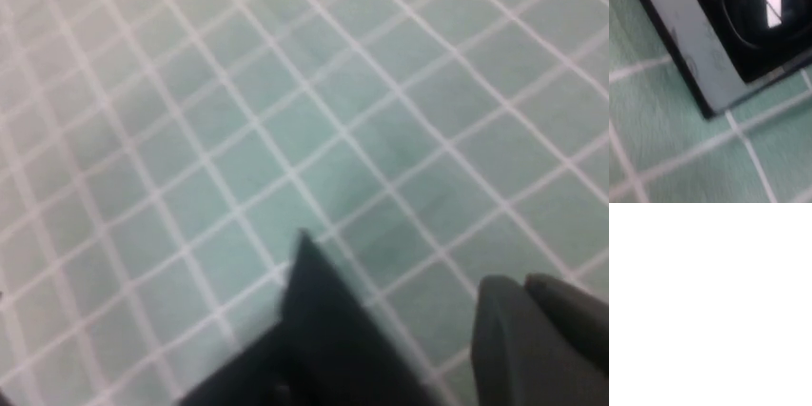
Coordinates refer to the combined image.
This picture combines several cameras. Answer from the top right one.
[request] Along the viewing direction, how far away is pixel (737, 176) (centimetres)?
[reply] 19 centimetres.
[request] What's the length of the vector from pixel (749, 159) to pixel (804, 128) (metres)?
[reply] 0.04 metres.
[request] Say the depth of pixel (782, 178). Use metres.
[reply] 0.19 metres.
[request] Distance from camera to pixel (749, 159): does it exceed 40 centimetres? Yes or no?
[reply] No.
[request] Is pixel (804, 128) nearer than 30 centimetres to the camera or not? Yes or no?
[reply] Yes.
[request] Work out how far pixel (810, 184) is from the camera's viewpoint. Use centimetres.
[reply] 20 centimetres.
